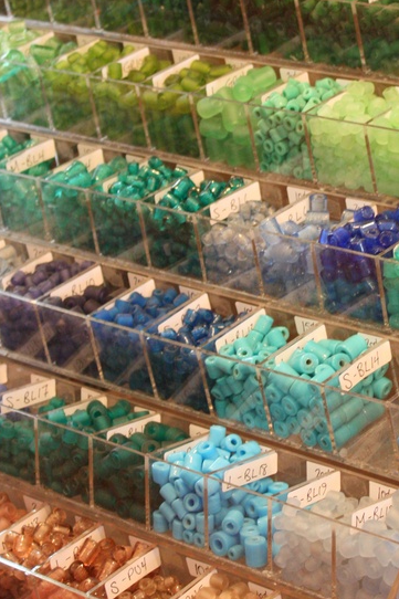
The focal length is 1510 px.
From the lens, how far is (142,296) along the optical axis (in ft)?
8.71

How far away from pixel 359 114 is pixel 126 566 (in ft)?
2.70

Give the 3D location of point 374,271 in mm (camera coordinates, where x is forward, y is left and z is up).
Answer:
(2326, -270, 43)

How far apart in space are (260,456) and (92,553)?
35 cm

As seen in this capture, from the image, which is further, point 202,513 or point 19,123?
point 19,123

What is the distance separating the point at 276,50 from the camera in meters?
2.78

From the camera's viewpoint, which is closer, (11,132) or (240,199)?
(240,199)

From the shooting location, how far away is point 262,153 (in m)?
2.66

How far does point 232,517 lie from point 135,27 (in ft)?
3.75

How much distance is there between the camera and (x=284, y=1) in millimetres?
2699

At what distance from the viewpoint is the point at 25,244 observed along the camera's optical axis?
2957mm

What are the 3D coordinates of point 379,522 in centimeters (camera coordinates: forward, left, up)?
(218, -26, -32)

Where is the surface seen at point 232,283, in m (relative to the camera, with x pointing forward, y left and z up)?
(2.59, -0.06, 0.03)

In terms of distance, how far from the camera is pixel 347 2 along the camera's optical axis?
2.59 m

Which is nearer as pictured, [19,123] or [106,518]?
[106,518]

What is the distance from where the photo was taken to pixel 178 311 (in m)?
2.57

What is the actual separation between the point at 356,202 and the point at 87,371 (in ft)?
1.94

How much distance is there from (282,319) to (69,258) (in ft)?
1.78

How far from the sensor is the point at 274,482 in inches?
91.6

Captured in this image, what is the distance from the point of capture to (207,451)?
2.39 meters

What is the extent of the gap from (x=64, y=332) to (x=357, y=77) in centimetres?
69
